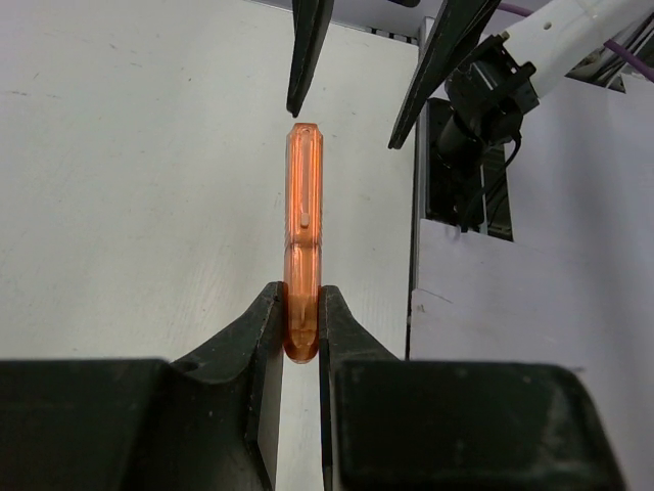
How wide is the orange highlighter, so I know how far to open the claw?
12 mm.
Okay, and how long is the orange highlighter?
84 mm.
